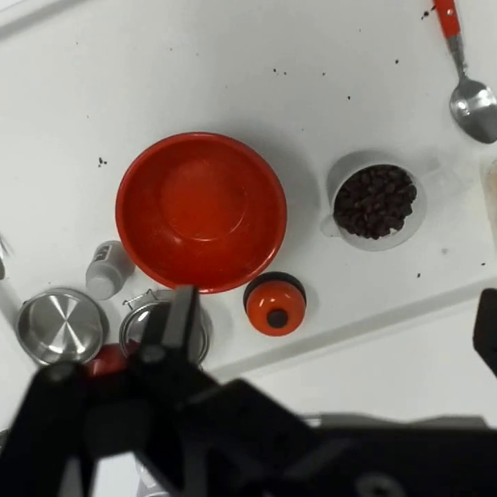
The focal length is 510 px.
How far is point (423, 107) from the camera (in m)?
0.494
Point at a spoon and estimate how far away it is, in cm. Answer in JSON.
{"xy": [475, 111], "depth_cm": 47.8}
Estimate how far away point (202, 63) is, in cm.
48.0
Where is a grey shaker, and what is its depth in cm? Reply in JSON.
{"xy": [106, 273], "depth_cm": 52.2}
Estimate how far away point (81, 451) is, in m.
0.094
